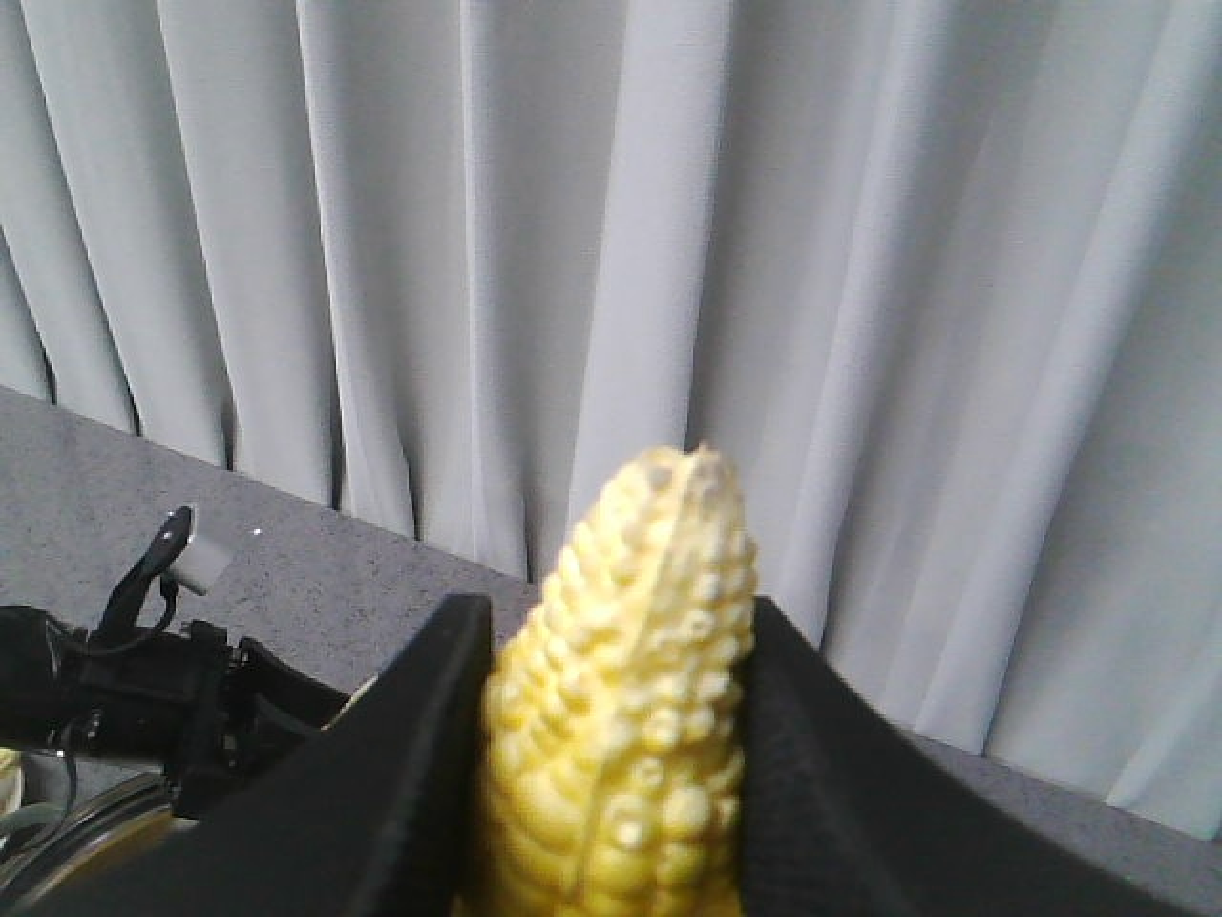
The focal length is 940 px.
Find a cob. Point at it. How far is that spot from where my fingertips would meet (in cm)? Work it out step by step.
Where the fingertips would meet: pixel (614, 665), depth ≈ 12.0 cm
Cob: pixel (613, 755), depth ≈ 8.1 cm
Ahead = object depth − fingertip depth = 8.1 − 12.0 = -3.9 cm
Right of the fingertips ≈ 0.0 cm
Down from the fingertips ≈ -0.2 cm
Straight-line distance = √(ahead² + right² + down²) = √((-3.9)² + 0.0² + (-0.2)²) = 3.9 cm
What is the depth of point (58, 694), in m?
0.407
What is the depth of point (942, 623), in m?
0.666
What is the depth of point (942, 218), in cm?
55.4
